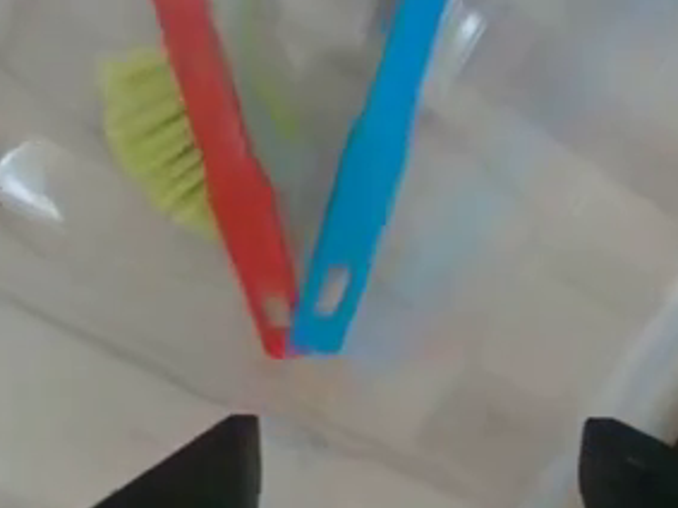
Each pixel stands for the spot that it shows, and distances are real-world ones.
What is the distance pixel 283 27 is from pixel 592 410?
0.638 ft

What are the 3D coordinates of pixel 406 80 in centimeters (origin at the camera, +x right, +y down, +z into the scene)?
(2.3, -5.8, 26.8)

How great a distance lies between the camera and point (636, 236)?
0.296 m

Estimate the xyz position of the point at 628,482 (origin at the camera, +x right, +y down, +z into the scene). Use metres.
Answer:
(0.034, 0.027, 0.088)

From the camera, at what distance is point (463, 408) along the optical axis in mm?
312

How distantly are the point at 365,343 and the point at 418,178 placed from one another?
67 millimetres

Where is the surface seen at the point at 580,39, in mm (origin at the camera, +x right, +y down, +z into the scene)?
(84, -74, 273)

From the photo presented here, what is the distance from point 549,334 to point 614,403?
0.045m

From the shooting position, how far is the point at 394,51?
10.44 inches

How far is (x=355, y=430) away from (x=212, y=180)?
5.03 inches

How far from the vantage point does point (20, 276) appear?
28.1cm

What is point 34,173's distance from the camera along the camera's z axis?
0.272m

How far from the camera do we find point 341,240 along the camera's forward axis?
0.905 feet

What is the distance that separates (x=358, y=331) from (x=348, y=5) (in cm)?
11.7

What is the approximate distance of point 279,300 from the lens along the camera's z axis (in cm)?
26.4

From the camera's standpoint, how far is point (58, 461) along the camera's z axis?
11.94 inches

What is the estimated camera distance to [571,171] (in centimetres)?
28.7

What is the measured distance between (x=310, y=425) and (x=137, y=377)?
7.0cm
